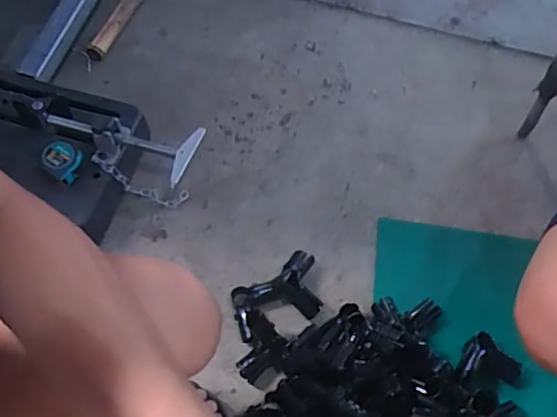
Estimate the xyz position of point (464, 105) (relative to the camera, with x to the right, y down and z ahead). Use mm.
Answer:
(355, -197, 1063)

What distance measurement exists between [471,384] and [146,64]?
801mm

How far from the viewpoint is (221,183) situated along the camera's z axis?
3.148ft

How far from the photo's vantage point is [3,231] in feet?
1.226

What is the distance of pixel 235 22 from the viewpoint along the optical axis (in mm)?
1094

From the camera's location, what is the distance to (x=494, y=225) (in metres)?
0.935

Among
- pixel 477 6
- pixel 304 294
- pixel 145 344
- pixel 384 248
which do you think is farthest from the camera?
pixel 477 6

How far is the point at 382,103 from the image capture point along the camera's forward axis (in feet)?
3.403

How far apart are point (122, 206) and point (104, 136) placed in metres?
0.128

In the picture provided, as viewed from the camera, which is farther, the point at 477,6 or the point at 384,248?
the point at 477,6

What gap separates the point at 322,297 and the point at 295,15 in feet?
1.964

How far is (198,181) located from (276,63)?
0.295 meters

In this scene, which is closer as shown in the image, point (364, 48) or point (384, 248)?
point (384, 248)

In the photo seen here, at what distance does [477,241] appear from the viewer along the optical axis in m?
0.924

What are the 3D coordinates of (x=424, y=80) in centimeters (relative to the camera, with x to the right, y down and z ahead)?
(28.1, -24.6, 107.2)

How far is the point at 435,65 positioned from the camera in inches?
43.20

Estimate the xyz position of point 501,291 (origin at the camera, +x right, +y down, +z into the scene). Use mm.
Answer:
(351, 131, 878)

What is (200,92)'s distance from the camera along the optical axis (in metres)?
1.033

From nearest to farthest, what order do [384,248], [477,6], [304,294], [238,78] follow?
1. [304,294]
2. [384,248]
3. [238,78]
4. [477,6]

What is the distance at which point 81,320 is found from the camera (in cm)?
33.7

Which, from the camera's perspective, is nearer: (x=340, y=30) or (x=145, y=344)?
(x=145, y=344)

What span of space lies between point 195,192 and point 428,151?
16.71 inches

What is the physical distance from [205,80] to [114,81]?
0.171m
